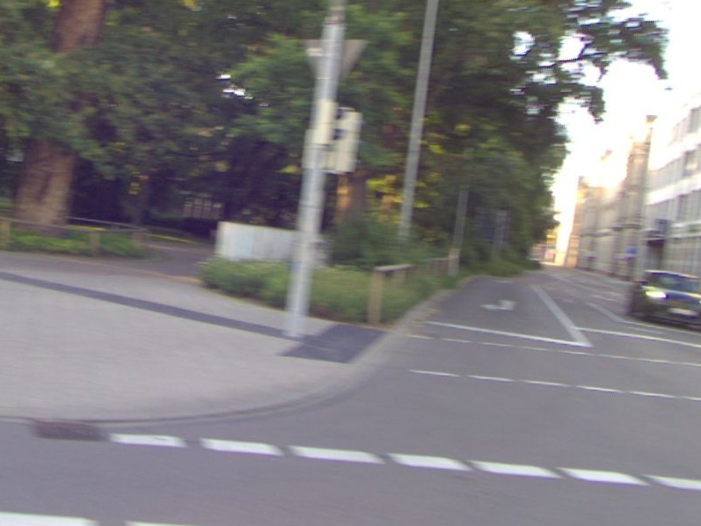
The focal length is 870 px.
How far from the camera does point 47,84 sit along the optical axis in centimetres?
1861

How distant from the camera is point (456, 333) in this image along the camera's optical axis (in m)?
16.2

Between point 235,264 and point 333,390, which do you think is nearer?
point 333,390

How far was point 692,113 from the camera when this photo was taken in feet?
257

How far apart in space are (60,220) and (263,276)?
36.3 ft

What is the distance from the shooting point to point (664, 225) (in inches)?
3115

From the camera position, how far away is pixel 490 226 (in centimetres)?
5675

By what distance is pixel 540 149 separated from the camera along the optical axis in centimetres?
3273

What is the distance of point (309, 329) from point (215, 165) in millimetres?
51189

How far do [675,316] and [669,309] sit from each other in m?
0.34

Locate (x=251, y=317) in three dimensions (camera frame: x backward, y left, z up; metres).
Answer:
(-13.97, 1.62, -0.86)

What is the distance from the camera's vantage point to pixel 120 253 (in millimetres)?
24259

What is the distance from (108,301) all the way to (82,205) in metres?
38.8

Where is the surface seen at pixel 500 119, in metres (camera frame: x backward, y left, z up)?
(-31.93, -5.08, 4.85)

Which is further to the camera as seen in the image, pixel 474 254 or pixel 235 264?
pixel 474 254

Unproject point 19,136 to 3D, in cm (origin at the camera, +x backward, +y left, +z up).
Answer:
(-2025, 810, 299)

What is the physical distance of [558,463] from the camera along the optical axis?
24.0 ft

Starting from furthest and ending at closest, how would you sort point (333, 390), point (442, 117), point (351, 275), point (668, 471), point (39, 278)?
1. point (442, 117)
2. point (351, 275)
3. point (39, 278)
4. point (333, 390)
5. point (668, 471)

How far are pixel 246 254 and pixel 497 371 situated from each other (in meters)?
8.95

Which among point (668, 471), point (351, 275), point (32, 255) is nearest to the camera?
point (668, 471)

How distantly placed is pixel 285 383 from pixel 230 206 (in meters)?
45.6

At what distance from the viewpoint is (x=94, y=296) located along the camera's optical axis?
44.5 ft

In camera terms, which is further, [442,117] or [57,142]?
[442,117]
